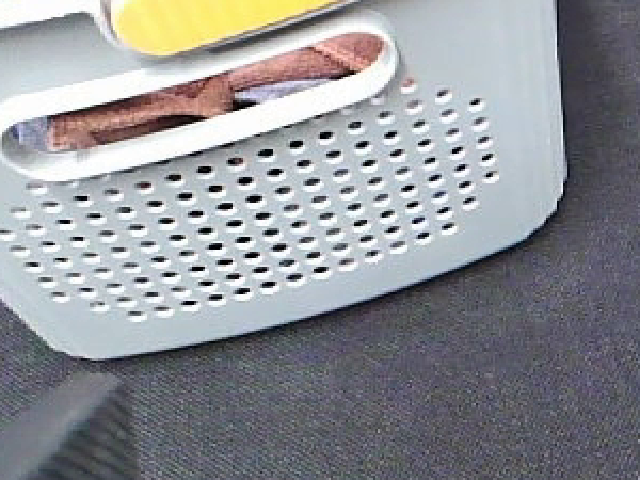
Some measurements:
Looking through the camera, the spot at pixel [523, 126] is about 37.5 cm away.
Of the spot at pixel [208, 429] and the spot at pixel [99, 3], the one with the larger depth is the spot at pixel [208, 429].
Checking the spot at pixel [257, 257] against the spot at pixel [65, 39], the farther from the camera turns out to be the spot at pixel [257, 257].
